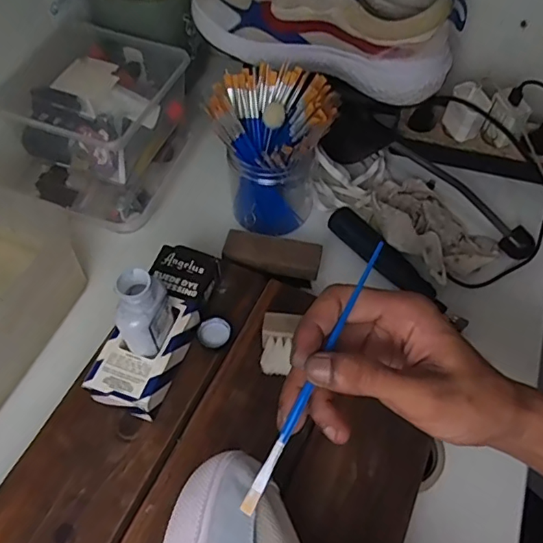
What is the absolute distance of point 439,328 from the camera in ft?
0.934

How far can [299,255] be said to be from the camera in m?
0.504

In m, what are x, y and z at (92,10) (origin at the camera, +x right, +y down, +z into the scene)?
(-0.215, -0.315, 0.630)

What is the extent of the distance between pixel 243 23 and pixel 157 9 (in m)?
0.120

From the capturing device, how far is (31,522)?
375 millimetres

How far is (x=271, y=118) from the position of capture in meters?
0.515

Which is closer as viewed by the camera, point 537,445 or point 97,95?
point 537,445

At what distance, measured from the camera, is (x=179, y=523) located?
277 mm

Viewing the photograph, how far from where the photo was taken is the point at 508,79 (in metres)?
0.675

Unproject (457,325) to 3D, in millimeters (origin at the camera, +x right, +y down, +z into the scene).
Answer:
(179, 52, 503)

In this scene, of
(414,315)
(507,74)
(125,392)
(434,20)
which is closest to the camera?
(414,315)

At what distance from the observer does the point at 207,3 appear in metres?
0.592

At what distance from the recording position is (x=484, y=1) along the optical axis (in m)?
0.579

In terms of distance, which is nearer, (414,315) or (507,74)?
(414,315)

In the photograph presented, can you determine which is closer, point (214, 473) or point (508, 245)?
point (214, 473)

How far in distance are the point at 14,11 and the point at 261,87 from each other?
28.0 centimetres

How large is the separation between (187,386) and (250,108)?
273 mm

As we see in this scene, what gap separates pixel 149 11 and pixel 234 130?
0.245 m

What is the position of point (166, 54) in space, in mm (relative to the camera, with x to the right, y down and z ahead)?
(-118, -244, 587)

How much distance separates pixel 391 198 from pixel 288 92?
6.48 inches

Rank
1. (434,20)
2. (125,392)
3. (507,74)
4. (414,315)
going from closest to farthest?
(414,315)
(125,392)
(434,20)
(507,74)

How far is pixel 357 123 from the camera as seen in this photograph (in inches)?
24.69
